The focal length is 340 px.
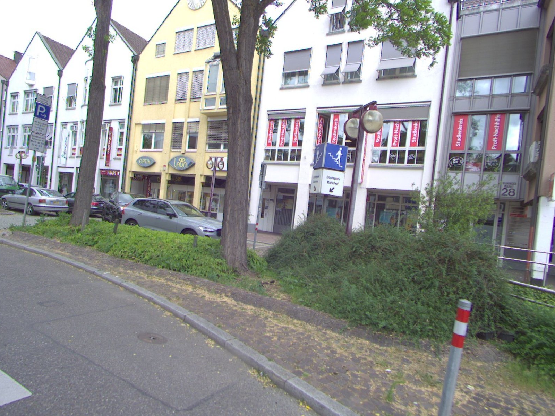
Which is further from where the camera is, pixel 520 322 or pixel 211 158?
pixel 211 158

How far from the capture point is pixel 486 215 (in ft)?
35.9

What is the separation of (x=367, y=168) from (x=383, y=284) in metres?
12.7

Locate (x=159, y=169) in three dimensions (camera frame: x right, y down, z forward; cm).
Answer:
(-851, -267, 2447)

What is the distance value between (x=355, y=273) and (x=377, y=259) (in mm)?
754

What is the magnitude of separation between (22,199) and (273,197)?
46.5 ft

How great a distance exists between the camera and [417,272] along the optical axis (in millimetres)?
5168

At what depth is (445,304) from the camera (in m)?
4.62

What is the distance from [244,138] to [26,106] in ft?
123

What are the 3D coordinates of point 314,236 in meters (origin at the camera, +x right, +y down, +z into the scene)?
(0.96, 0.72, 9.09)

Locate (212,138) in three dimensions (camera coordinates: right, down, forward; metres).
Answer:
(-4.24, -4.36, 22.23)

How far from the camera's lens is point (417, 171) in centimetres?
1634

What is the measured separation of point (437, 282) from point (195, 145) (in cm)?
2432

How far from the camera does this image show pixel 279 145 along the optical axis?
20.1 meters

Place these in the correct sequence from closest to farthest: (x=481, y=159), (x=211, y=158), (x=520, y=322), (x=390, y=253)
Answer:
(x=520, y=322), (x=390, y=253), (x=481, y=159), (x=211, y=158)

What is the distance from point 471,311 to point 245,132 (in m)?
5.00

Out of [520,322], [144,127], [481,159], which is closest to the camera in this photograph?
[520,322]

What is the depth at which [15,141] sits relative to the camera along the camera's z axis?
3486 cm

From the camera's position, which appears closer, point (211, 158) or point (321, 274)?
point (321, 274)

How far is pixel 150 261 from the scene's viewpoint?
668 centimetres

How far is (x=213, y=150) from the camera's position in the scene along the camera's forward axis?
72.9 ft

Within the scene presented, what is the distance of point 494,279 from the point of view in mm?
4658

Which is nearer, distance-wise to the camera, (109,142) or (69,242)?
(69,242)
